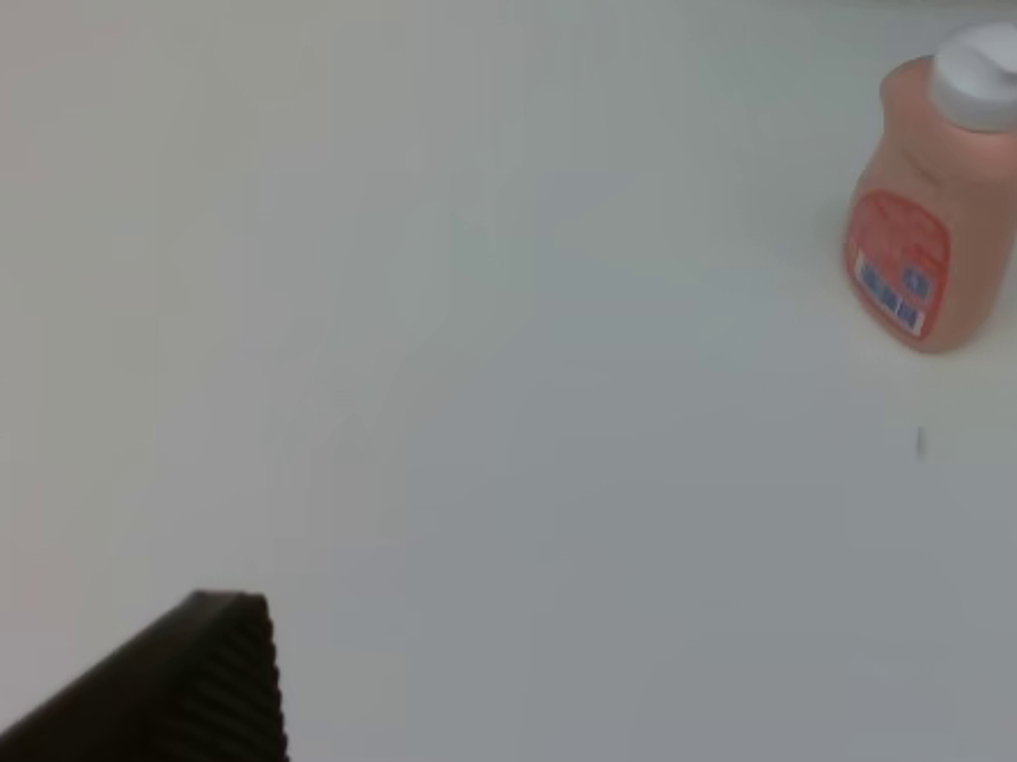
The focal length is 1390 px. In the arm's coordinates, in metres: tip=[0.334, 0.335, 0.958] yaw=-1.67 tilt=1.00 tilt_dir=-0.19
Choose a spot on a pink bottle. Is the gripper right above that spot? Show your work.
Pink bottle: at (946, 200)
Where the gripper would land: below the image
Offset right in the image ~ 0.083 m
Offset up in the image ~ 0.178 m
Image right, in the arm's axes = (cos(yaw), sin(yaw)) = (cos(-1.67), sin(-1.67)) = (-0.099, -0.995)
Image up, in the arm's axes = (-sin(yaw), cos(yaw)) = (0.995, -0.099)
Move = offset right * image right + offset up * image up = 0.083 * (-0.099, -0.995) + 0.178 * (0.995, -0.099) = (0.169, -0.100) m
Target = tip + move = (0.334, 0.335) + (0.169, -0.100) = (0.503, 0.235) m
Distance to move = sqrt(0.169**2 + (-0.100)**2) = 0.196 m
Lined up (within 0.02 m)? 0.196 >= 0.02, so no
